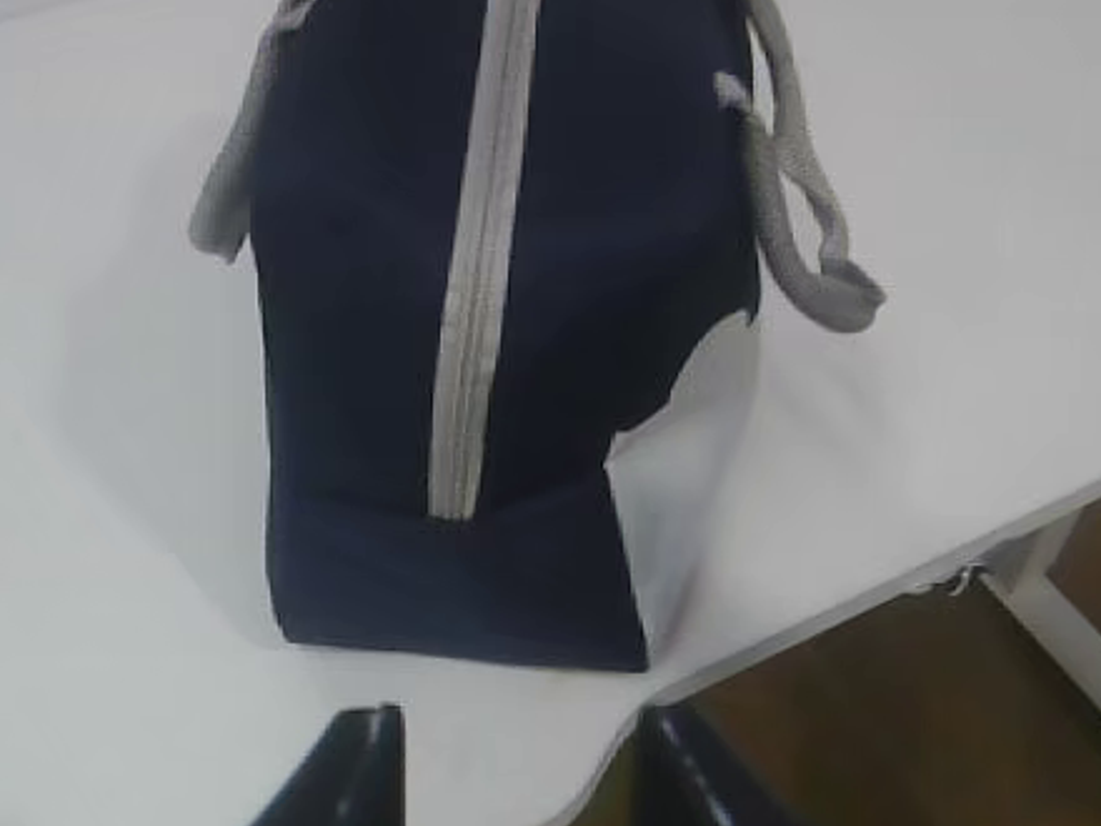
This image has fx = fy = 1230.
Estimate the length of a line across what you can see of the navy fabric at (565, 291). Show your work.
Real size ~ 15.2 cm
Endpoints: (261, 291), (756, 291)
Size in pixels = 756 - 261 = 495 px
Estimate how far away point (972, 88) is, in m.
0.651
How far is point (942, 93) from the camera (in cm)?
65.1
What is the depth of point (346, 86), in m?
0.343
